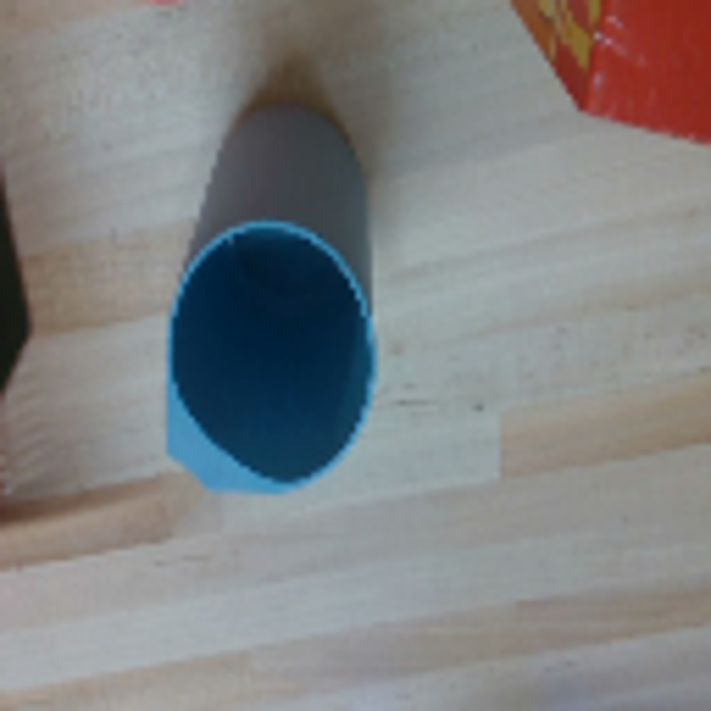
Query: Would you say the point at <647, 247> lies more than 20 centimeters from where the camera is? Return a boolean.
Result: True
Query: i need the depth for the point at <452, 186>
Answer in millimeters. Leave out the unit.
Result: 310
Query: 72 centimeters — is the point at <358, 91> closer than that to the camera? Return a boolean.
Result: True
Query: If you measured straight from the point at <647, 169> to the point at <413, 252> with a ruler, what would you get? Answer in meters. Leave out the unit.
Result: 0.107
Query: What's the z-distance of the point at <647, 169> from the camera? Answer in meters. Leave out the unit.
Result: 0.309
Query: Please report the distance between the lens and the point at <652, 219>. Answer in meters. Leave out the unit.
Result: 0.317
